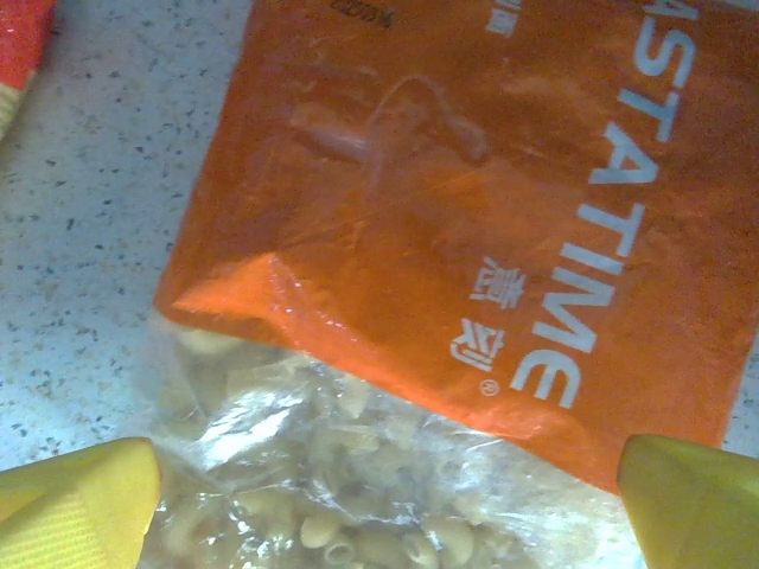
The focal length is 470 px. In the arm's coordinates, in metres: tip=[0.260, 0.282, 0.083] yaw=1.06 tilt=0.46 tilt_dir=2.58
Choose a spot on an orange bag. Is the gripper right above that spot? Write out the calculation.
Orange bag: at (486, 204)
Where the gripper would land: (384, 413)
Error right in the image ≈ 0.025 m
Error up in the image ≈ 0.054 m
Image right, in the arm's axes = (cos(yaw), sin(yaw)) = (cos(1.06), sin(1.06)) = (0.489, 0.872)
Image up, in the arm's axes = (-sin(yaw), cos(yaw)) = (-0.872, 0.489)
Move = error right × image right + error up × image up = 0.025 × (0.489, 0.872) + 0.054 × (-0.872, 0.489) = (-0.035, 0.048) m
New position = tip + move = (0.260, 0.282) + (-0.035, 0.048) = (0.225, 0.330) m
Length of the move = √((-0.035)² + 0.048²) = 0.059 m
Lined up (within 0.02 m)? 0.059 ≥ 0.02, so no
